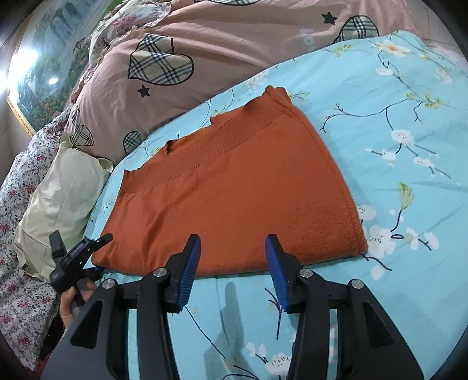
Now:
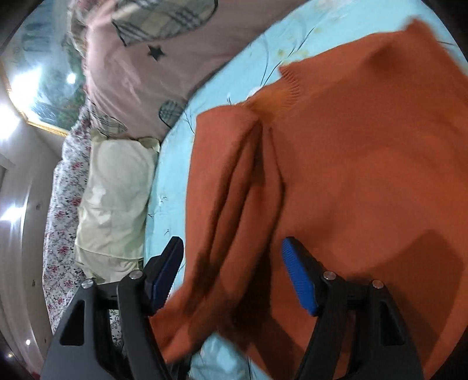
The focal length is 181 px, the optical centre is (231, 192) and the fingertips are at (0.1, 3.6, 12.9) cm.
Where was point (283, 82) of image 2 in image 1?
[210, 125]
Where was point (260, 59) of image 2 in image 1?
[203, 113]
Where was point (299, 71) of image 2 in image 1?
[218, 118]
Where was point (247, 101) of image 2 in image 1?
[188, 136]
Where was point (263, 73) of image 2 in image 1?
[203, 121]
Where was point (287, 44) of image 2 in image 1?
[221, 106]
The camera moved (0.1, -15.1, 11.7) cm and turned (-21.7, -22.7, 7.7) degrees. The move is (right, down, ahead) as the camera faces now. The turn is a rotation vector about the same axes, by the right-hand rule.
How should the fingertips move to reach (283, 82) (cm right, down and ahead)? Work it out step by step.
Match in image 1: (210, 125)
Lens distortion: too large to triangulate
Estimated depth ~ 16.2 cm
Right of the camera ~ 5.6 cm
Down from the camera ~ -11.9 cm
Offset = (right, down, depth) - fingertips = (5.6, -11.9, 16.2) - (0.1, 3.6, 12.9) = (5.5, -15.5, 3.3) cm
Between the fingers? no
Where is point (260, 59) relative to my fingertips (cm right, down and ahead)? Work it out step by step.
Match in image 1: (203, 113)
Lens distortion: too large to triangulate
Estimated depth ~ 21.2 cm
Right of the camera ~ 4.4 cm
Down from the camera ~ -19.9 cm
Offset = (right, down, depth) - fingertips = (4.4, -19.9, 21.2) - (0.1, 3.6, 12.9) = (4.3, -23.5, 8.3) cm
Between the fingers? no
